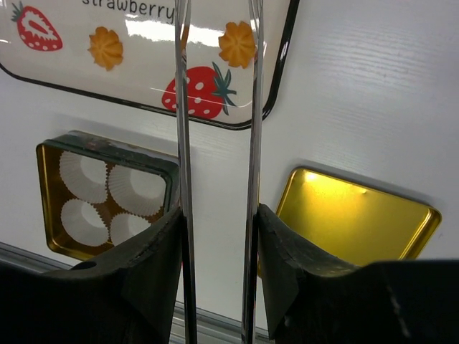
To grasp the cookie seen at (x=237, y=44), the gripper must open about 3.7 cm.
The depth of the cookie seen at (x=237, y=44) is 29.2 cm.
